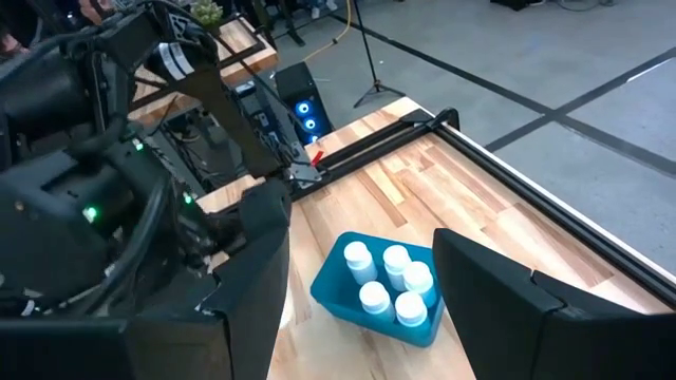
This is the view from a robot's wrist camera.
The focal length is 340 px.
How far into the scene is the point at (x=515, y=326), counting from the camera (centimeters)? 6.8 centimeters
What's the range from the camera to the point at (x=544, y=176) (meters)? 1.700 meters
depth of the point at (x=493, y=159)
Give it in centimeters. 66.6 centimeters
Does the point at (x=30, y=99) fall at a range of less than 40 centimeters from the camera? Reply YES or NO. YES
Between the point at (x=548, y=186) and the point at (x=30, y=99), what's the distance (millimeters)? 1883 millimeters
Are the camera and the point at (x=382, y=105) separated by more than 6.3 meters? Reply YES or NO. NO
